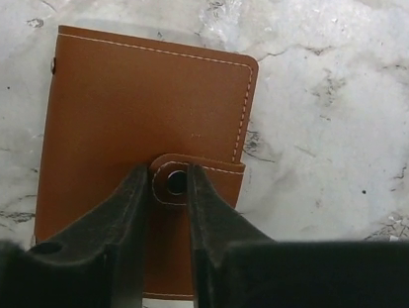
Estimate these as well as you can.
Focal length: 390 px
From where the picture was taken, the point at column 283, row 227 is about 19 centimetres away.
Seen from the camera, the wallet at column 143, row 112 lies at a depth of 14 centimetres.
The z-distance from the camera to the point at column 300, row 58 is 17 centimetres.
From the point at column 283, row 227 to the wallet at column 143, row 112 it is 9 centimetres.
Of the point at column 306, row 113 and the point at column 64, row 27, the one farther from the camera is the point at column 306, row 113.
The point at column 300, row 58 and the point at column 230, row 210 sit about 9 centimetres from each other.
From the camera's viewpoint, the farther of the point at column 119, row 117 and the point at column 230, row 210 is the point at column 119, row 117.
The distance between the camera and the point at column 384, row 77 comes out to 18 centimetres.
